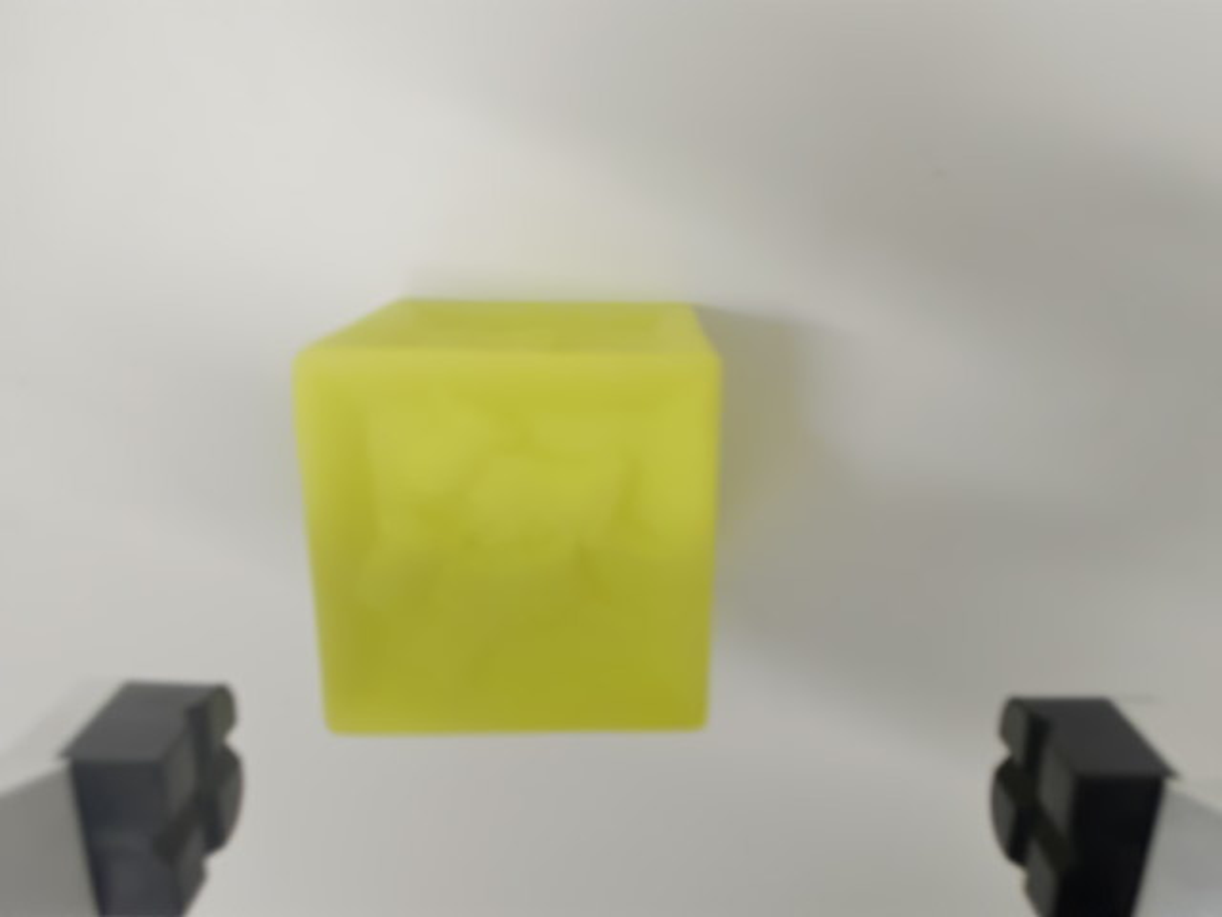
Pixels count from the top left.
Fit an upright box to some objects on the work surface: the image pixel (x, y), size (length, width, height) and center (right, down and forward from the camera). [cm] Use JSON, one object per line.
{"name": "yellow cube", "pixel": [510, 509], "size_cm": [5.4, 5.4, 5.3], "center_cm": [-1.2, 0.4, 15.2]}

